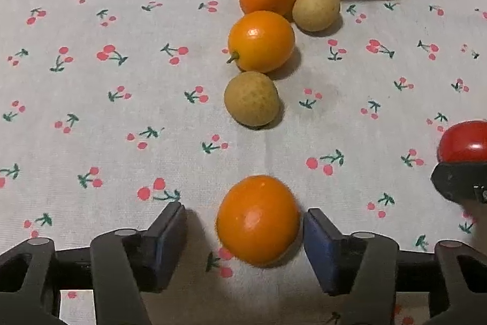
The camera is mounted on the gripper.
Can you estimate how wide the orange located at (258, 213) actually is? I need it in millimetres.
Around 30mm.
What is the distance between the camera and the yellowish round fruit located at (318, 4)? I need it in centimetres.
Around 22.6cm.
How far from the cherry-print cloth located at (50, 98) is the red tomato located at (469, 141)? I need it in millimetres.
Around 219mm.
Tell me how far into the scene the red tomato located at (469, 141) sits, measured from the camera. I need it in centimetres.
Around 17.5cm.
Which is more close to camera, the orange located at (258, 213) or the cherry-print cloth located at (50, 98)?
The orange.
